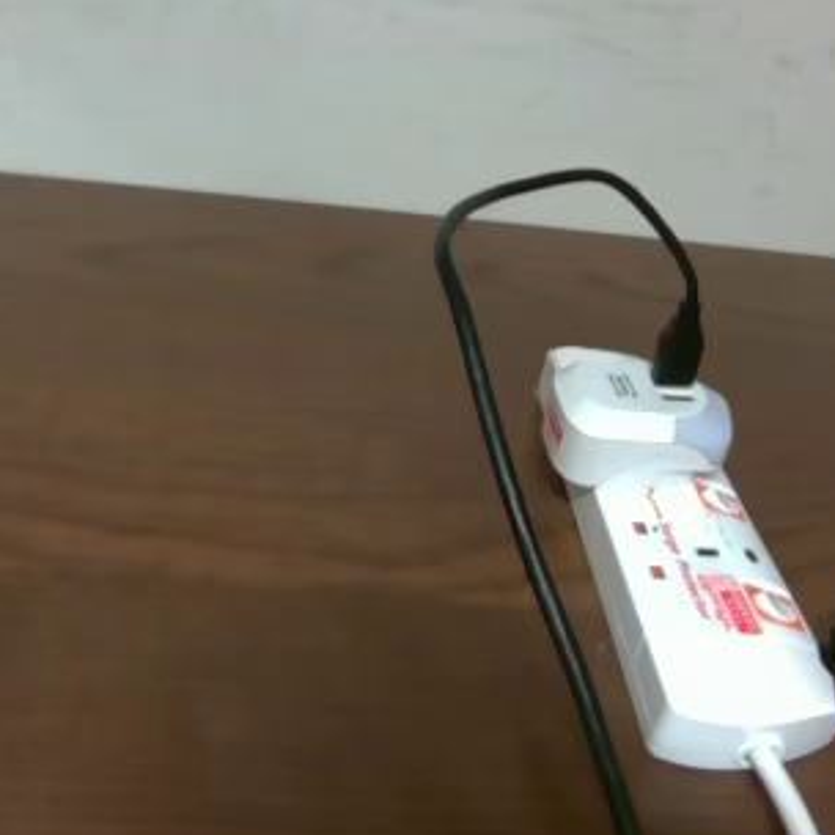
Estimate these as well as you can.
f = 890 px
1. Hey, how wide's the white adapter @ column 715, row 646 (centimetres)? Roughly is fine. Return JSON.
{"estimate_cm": 6}
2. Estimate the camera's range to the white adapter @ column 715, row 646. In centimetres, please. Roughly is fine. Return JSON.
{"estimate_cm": 28}
